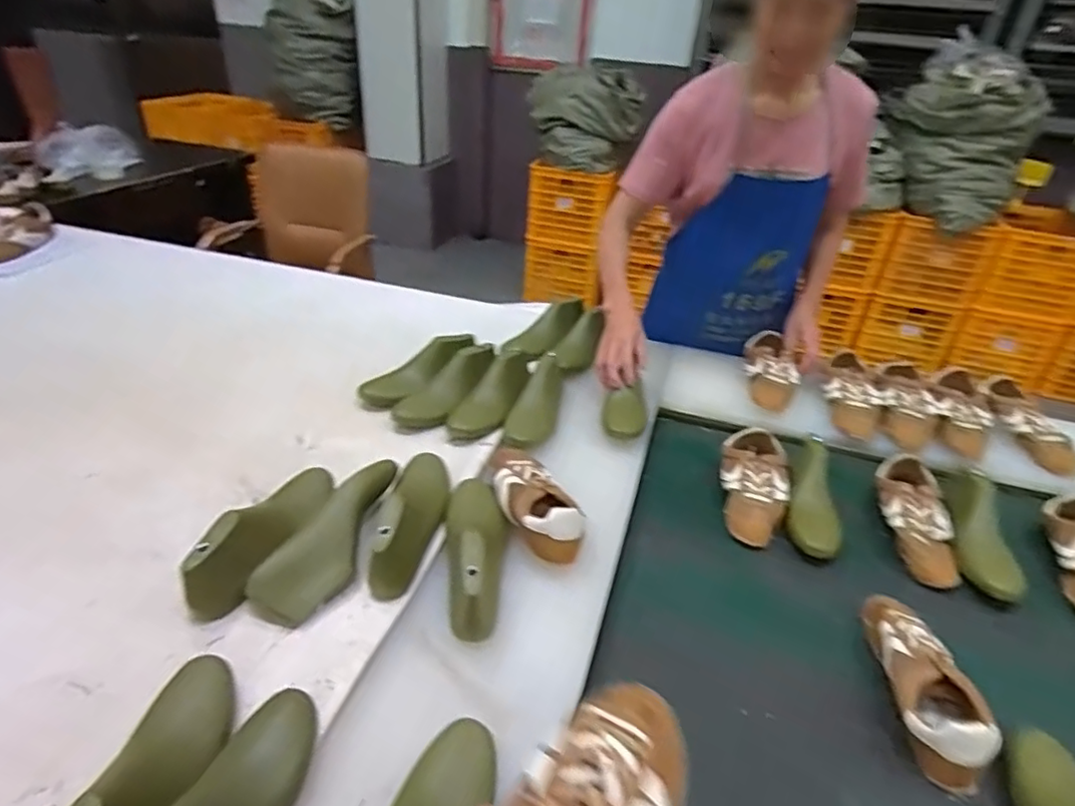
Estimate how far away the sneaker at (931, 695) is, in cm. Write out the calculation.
Edges: (881, 594), (973, 794)
Real size across the view: about 26.1 cm
Apparent size = sqrt((973 - 881)^2 + (794 - 594)^2) = 220 px
Focal length: about 610 px
Depth = focal length * real size / apparent size = 610 * 26.1 / 220 = 72.4 cm
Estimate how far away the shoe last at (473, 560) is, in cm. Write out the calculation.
Edges: (475, 478), (481, 642)
Real size across the view: about 21.2 cm
Apparent size = sqrt((481 - 475)^2 + (642 - 478)^2) = 164 px
Depth = focal length * real size / apparent size = 610 * 21.2 / 164 = 78.9 cm
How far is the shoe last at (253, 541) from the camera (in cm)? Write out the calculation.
Edges: (320, 467), (195, 618)
Real size across the view: about 25.0 cm
Apparent size = sqrt((320 - 195)^2 + (618 - 467)^2) = 196 px
Depth = focal length * real size / apparent size = 610 * 25.0 / 196 = 77.8 cm
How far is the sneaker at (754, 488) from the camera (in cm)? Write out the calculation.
Edges: (748, 428), (762, 549)
Real size across the view: about 20.1 cm
Apparent size = sqrt((762 - 748)^2 + (549 - 428)^2) = 122 px
Depth = focal length * real size / apparent size = 610 * 20.1 / 122 = 100.5 cm
